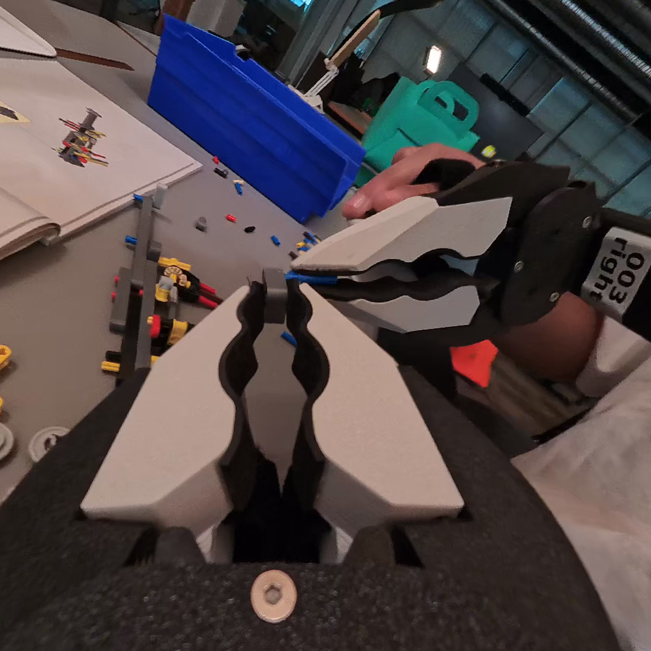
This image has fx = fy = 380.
As for the blue bin at [248, 117] and the spot at pixel [208, 6], the farther away is the spot at pixel [208, 6].
distance from the blue bin at [248, 117] to the spot at pixel [161, 563] is roughly 51.5 cm
In this image, the depth of the spot at pixel [161, 563] is roughly 5.4 cm.
The estimated depth of the spot at pixel [400, 275] from the camera is 20.3 cm.
The segment joining the spot at pixel [208, 6] and the spot at pixel [263, 87] has a length of 503.3 cm.
Of the spot at pixel [263, 87] and the spot at pixel [451, 211], the one farther from the camera is the spot at pixel [263, 87].
The Euclidean distance from the spot at pixel [346, 68] to the spot at pixel [190, 340] measures 451.7 cm.
The spot at pixel [190, 340] sits 10.0 cm from the camera.
